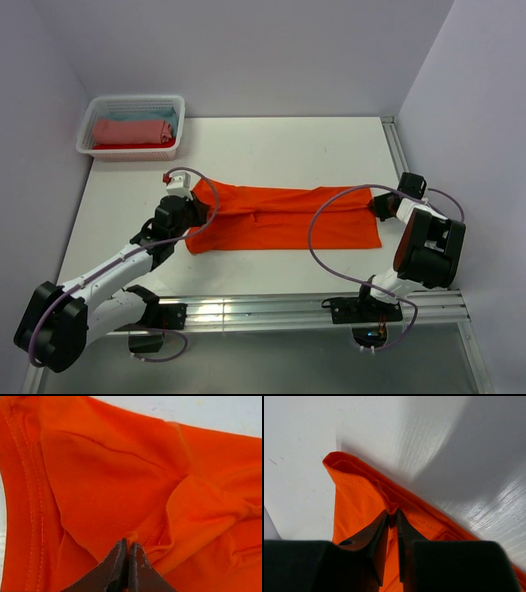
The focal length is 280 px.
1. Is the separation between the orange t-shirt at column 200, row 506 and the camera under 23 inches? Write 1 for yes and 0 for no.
1
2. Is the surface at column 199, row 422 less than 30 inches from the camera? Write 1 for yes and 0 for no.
1
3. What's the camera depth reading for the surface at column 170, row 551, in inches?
It's about 9.8 inches away.
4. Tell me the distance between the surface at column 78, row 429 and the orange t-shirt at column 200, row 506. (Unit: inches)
That's roughly 5.3 inches.
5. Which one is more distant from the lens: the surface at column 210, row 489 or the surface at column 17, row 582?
The surface at column 210, row 489 is further away.
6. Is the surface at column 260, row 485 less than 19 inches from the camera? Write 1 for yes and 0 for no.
1
